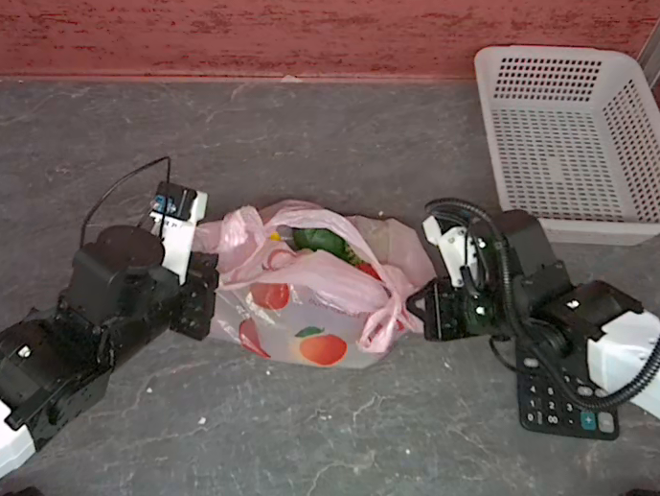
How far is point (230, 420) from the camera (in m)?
0.864
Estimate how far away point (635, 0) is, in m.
1.148
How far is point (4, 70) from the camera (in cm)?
126.2
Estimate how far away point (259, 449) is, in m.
0.842
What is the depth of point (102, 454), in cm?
83.8
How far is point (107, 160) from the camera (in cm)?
113.1
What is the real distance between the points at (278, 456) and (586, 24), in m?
0.857
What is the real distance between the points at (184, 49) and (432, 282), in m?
0.657
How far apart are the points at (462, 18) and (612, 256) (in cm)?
44.3
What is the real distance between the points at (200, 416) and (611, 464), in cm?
50.4
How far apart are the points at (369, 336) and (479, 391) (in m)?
0.212
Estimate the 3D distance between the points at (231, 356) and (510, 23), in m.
0.713
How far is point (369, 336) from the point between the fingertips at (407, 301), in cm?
8.8
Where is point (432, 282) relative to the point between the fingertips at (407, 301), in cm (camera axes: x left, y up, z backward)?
-0.8, 4.3, 10.0
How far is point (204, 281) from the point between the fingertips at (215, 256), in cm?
11.1
